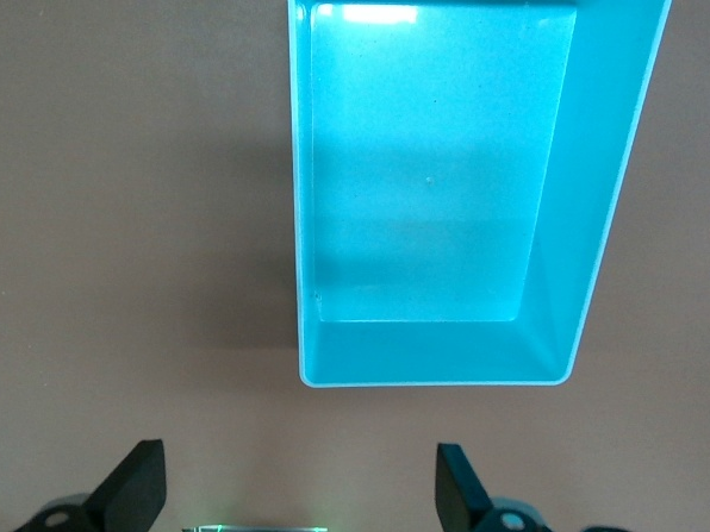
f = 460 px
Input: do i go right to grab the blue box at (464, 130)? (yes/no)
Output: Yes
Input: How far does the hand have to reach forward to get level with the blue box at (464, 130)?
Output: 26.8 cm
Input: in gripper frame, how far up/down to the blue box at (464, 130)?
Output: Up 17.1 cm
